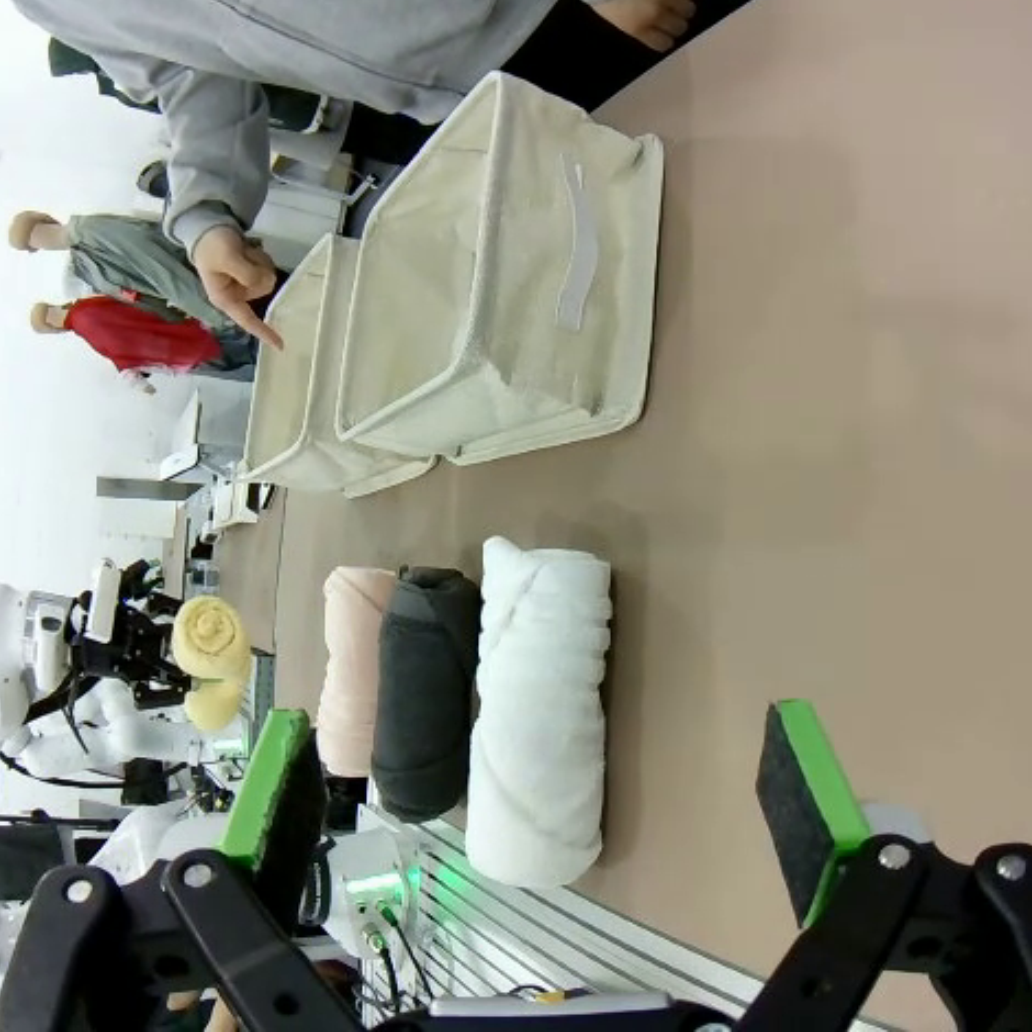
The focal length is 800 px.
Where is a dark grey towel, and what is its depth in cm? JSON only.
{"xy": [429, 642], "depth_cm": 61.3}
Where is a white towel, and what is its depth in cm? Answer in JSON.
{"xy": [541, 730], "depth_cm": 45.9}
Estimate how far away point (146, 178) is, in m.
4.10
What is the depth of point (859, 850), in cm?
10.1
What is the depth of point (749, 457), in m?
0.43
